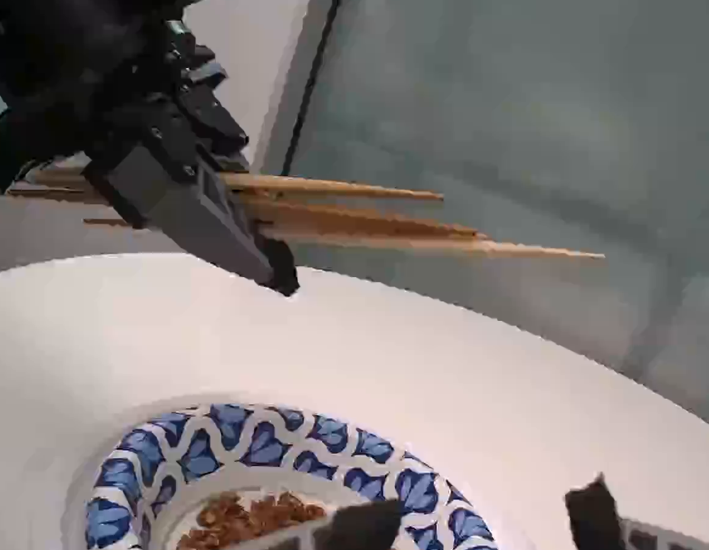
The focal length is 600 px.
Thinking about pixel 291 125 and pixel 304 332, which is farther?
pixel 291 125

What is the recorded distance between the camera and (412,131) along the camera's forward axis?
1.22 m

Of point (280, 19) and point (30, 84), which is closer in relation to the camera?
point (30, 84)

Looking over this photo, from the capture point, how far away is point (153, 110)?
0.809ft

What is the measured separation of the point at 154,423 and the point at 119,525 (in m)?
0.08

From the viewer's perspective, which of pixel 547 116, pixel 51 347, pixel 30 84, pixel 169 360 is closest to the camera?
pixel 30 84

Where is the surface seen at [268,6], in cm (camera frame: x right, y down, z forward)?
(-20.2, -61.3, 141.5)

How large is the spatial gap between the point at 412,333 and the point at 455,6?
2.410ft

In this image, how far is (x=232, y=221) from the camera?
258mm

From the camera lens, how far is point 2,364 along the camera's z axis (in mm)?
414

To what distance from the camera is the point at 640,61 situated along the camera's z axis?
0.90m

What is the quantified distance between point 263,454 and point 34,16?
0.741 feet

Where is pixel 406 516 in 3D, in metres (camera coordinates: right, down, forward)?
(0.025, 0.130, 0.309)

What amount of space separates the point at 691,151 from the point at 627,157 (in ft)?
0.34

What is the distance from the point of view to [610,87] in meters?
0.94

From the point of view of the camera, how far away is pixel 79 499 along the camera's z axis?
0.27m

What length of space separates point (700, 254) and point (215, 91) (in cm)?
118.4

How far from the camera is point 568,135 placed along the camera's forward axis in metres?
0.99

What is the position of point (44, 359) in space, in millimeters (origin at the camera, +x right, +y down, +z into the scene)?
(-222, 57, 439)

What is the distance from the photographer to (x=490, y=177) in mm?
1091

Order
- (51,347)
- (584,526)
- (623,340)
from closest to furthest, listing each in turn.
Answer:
(584,526)
(51,347)
(623,340)

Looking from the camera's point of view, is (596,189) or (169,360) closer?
(169,360)

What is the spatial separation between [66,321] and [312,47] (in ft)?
3.38
